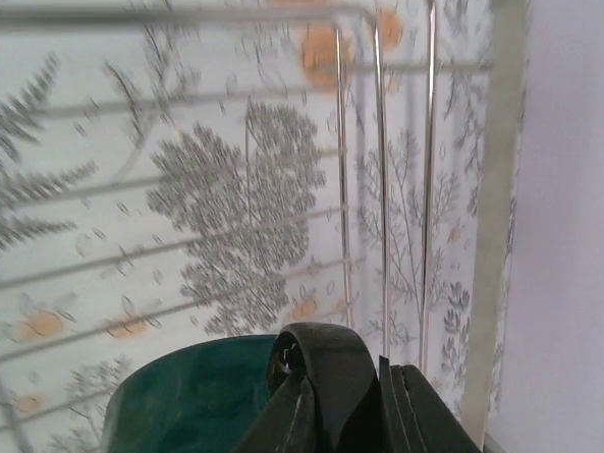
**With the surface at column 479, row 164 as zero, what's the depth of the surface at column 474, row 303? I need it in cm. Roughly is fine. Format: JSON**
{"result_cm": 4}

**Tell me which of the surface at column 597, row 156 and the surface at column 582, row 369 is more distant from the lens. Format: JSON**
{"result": "surface at column 582, row 369"}

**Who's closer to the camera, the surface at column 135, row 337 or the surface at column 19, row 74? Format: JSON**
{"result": "surface at column 19, row 74"}

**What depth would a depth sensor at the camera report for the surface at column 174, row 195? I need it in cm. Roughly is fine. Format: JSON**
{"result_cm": 22}

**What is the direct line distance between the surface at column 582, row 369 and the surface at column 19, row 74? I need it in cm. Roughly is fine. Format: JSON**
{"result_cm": 37}

